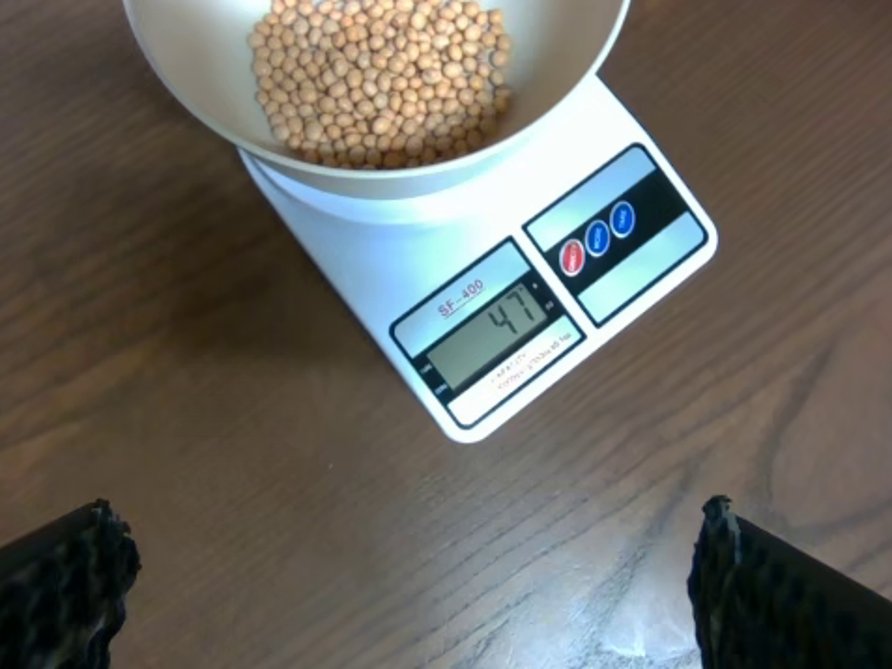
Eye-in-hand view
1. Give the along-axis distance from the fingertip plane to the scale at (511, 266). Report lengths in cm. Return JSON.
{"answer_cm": 17.6}
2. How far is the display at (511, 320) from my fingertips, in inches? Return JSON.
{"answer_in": 6.8}
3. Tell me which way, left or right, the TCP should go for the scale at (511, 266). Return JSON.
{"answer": "right"}
